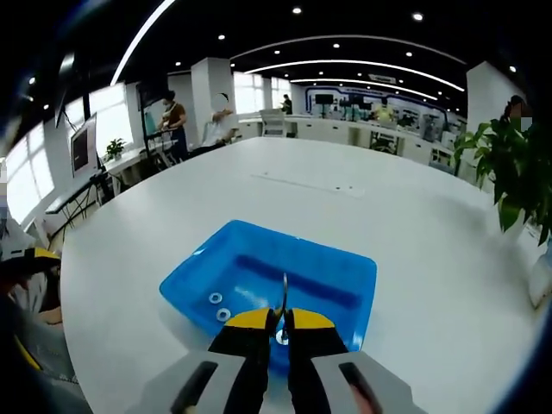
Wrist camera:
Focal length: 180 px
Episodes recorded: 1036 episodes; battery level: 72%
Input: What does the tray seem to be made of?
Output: The tray seems to be made of plastic.
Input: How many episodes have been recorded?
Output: 1036 episodes have been recorded.
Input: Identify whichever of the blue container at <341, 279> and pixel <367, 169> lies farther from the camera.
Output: pixel <367, 169>
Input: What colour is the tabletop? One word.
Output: White
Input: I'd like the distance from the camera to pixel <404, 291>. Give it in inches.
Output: 6.7
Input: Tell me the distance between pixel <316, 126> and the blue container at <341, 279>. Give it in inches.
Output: 97.3
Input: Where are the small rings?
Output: The small rings are in the tray on the table.
